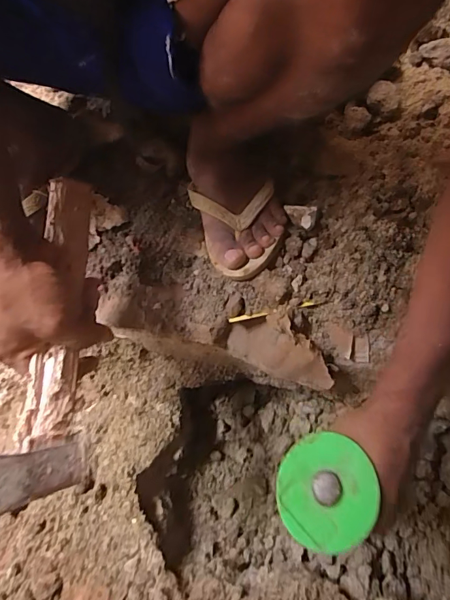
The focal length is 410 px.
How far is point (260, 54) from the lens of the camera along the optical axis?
0.758 feet

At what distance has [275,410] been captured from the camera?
2.094ft

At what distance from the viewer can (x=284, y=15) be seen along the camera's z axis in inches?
7.65

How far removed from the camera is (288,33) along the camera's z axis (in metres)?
0.204

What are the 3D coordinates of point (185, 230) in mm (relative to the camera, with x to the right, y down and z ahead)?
(-45, -93, 521)

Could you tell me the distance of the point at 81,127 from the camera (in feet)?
1.796

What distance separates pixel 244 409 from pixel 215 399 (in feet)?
0.160

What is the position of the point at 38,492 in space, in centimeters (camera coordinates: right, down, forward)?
(-13.3, 13.6, 37.0)

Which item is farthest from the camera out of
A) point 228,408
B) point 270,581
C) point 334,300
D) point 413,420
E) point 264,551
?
point 228,408

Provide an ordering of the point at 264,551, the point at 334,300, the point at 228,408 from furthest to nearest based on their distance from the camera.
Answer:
the point at 228,408, the point at 264,551, the point at 334,300

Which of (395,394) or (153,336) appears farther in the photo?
(153,336)

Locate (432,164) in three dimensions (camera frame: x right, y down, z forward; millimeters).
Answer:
(253, -165, 446)

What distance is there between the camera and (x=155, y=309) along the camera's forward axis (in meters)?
0.501

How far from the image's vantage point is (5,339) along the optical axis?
367 millimetres

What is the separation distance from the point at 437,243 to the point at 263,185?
246 millimetres

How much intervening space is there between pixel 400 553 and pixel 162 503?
0.319 metres

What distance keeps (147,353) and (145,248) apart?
0.139 metres

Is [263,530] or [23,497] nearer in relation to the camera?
[23,497]

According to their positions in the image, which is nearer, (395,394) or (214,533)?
(395,394)

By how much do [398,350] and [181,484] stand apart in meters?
0.399

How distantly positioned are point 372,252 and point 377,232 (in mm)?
24

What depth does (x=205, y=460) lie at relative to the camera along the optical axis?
655mm

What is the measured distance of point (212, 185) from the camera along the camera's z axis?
1.599 ft
